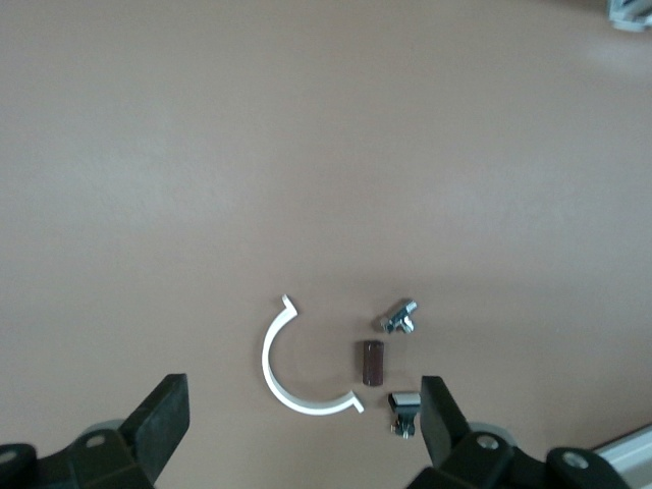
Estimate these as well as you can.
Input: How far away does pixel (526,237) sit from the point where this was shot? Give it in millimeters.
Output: about 605 millimeters
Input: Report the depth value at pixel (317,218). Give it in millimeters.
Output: about 563 millimeters
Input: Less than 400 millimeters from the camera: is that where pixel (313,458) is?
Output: no
